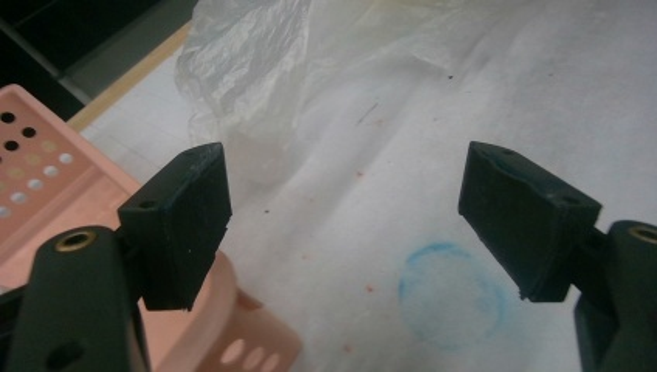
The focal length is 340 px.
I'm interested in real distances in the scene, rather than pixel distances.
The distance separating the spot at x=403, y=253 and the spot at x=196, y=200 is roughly 11.6 centimeters.
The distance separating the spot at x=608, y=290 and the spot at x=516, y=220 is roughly 2.5 centimeters.
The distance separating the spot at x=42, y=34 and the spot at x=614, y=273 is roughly 170.3 centimeters.
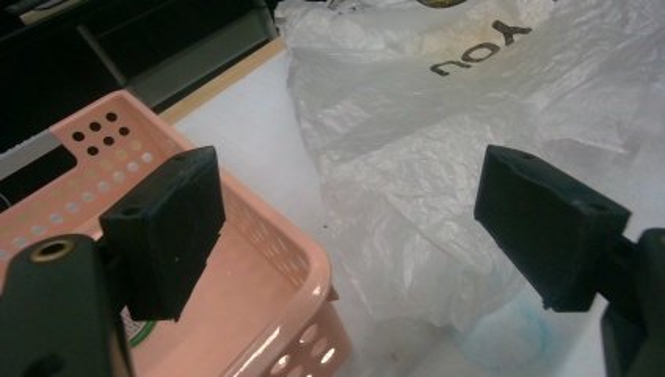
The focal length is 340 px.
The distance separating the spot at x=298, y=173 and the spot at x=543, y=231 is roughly 21.9 centimeters.
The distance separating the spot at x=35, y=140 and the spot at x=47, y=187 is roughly 3.9 centimeters.
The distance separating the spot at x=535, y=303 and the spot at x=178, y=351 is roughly 19.9 centimeters.
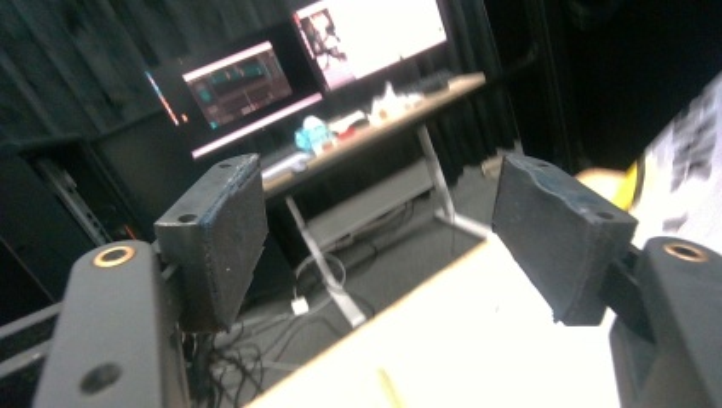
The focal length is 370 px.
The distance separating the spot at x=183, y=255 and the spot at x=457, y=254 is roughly 173.3 centimeters.
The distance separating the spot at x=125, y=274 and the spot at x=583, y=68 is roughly 168.8 centimeters.
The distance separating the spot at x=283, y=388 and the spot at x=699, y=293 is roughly 52.8 centimeters.
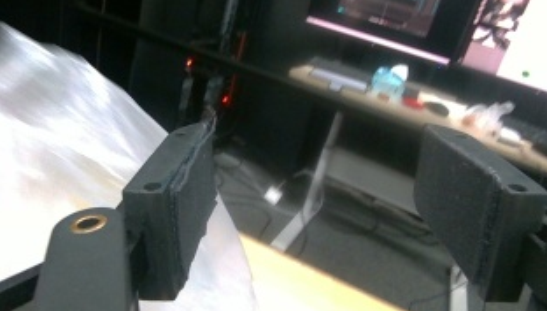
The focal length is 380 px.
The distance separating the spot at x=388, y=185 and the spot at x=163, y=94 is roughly 106.0 centimeters.
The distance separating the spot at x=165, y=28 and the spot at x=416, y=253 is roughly 150.7 centimeters.
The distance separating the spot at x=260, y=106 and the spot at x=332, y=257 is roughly 84.9 centimeters.
